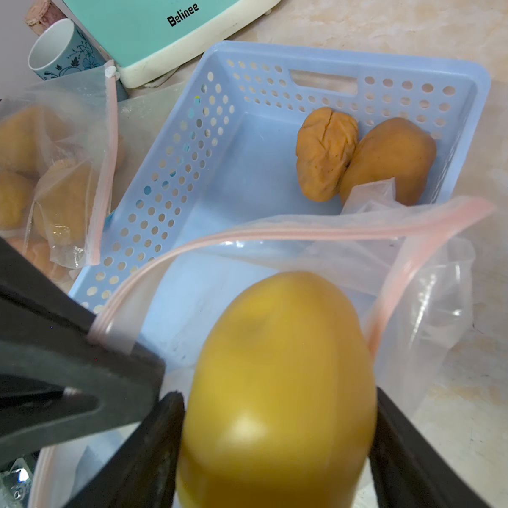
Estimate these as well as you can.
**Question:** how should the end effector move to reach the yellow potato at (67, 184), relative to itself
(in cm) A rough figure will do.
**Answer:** 21 centimetres left, 1 centimetre up, 21 centimetres forward.

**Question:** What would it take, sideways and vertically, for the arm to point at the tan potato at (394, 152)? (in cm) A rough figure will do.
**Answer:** 9 centimetres right, 5 centimetres up.

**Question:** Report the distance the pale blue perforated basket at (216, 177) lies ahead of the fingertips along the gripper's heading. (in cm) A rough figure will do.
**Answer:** 28 centimetres.

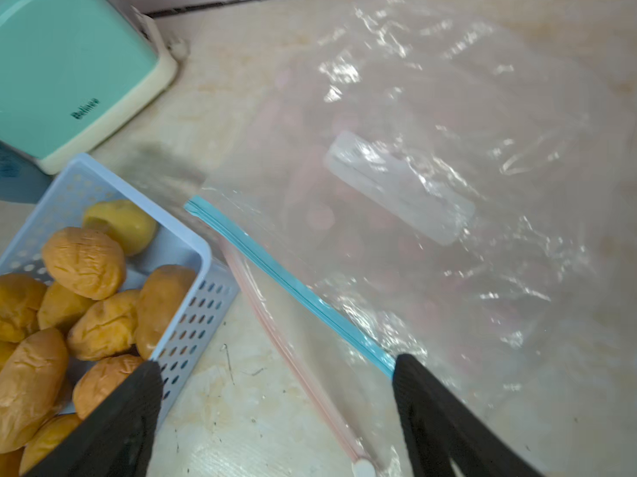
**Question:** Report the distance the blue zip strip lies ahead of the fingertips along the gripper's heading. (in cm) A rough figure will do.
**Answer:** 11 centimetres.

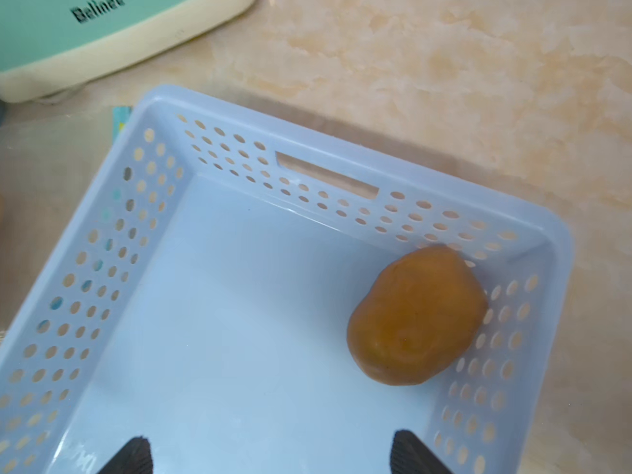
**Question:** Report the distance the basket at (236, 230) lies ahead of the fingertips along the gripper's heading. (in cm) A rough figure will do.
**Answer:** 19 centimetres.

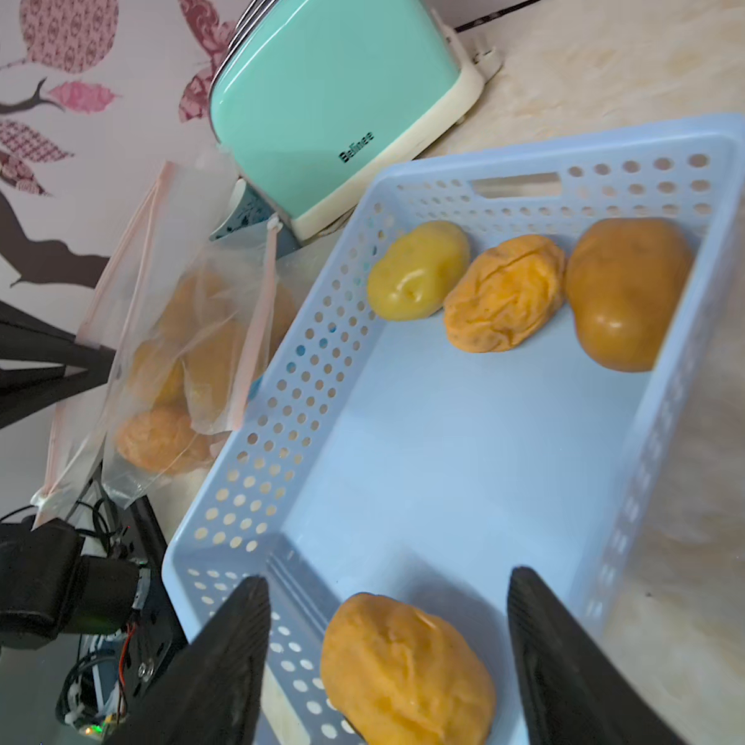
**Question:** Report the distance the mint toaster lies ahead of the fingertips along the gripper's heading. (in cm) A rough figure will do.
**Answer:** 42 centimetres.

